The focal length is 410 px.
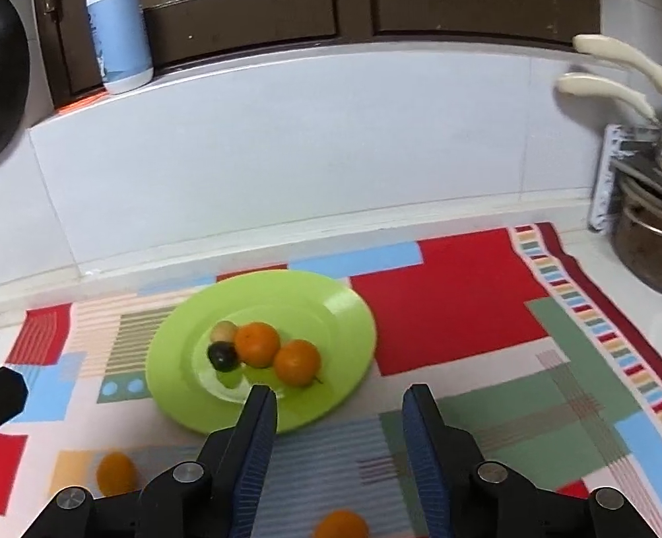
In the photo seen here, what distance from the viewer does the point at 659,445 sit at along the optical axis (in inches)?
9.04

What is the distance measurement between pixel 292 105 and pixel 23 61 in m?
0.307

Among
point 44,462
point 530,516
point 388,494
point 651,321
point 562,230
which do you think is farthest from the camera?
point 562,230

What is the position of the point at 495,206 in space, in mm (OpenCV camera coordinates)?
(214, -82, 496)

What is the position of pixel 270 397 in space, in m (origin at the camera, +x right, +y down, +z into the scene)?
(-0.017, 0.036, 0.109)

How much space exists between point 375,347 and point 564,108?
0.388m

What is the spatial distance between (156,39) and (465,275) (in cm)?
45.6

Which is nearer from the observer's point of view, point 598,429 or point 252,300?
point 598,429

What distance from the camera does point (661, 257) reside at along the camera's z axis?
0.366 metres

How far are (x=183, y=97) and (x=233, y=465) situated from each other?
1.284 ft

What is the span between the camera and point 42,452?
0.284 meters

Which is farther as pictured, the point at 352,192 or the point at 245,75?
the point at 352,192

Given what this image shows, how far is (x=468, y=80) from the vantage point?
405 mm

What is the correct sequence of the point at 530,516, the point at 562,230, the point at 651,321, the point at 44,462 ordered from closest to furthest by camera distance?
1. the point at 530,516
2. the point at 44,462
3. the point at 651,321
4. the point at 562,230

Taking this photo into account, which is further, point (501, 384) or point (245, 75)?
point (245, 75)

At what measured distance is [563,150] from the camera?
467mm

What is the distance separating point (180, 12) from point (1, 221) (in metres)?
0.342

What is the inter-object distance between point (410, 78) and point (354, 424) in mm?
348

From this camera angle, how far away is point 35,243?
424 millimetres

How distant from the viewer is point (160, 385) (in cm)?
33.1

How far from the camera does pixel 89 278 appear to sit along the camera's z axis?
1.493ft

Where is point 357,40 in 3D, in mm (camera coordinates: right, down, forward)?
(30, -271, 427)

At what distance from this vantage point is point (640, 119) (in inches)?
17.43
